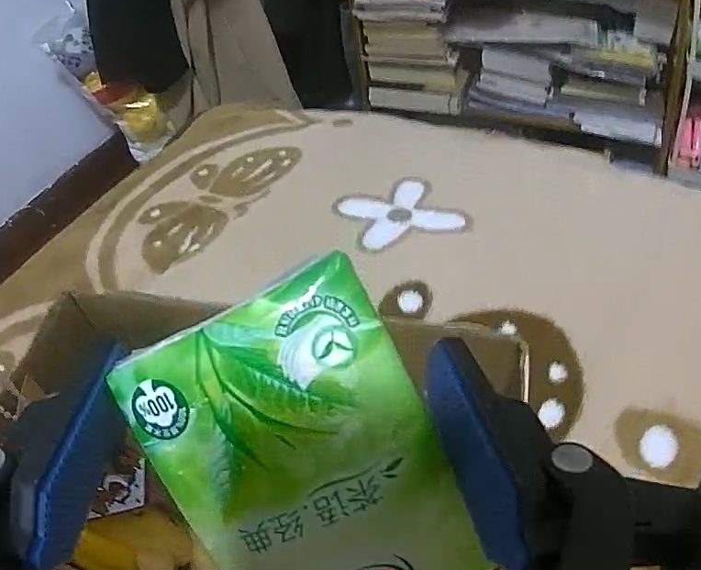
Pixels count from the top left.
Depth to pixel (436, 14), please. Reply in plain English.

1013 mm from the camera.

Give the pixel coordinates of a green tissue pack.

(298, 454)

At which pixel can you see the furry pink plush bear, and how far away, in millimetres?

I don't see the furry pink plush bear anywhere in the frame.

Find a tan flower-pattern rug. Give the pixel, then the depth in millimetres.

(694, 289), 378 mm

